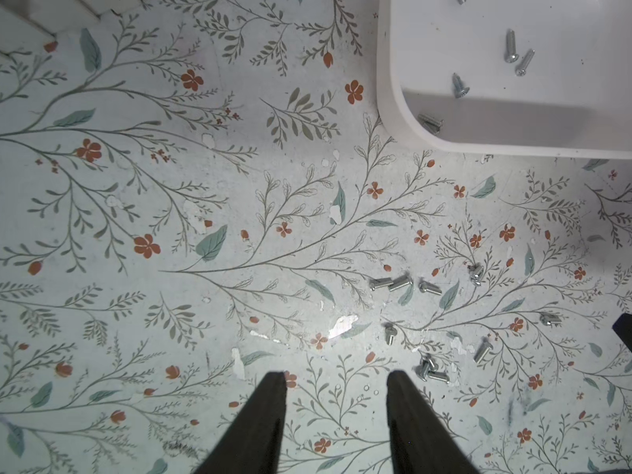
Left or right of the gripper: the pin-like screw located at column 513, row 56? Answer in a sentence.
The lateral correction needed for the pin-like screw located at column 513, row 56 is to the right.
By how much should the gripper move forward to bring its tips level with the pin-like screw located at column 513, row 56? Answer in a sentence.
The gripper's remaining advance to be level with the pin-like screw located at column 513, row 56 is 0.207 meters.
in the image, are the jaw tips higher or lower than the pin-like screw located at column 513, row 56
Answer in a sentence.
In the image, the jaw tips appear lower than the pin-like screw located at column 513, row 56.
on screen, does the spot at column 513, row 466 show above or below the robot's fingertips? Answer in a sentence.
The spot at column 513, row 466 appears below the robot's fingertips in the picture.
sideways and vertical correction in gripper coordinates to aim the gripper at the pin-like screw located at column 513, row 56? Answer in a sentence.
To center the pin-like screw located at column 513, row 56 on the tool axis, the gripper moves 0.149 meters right and 0.114 meters up.
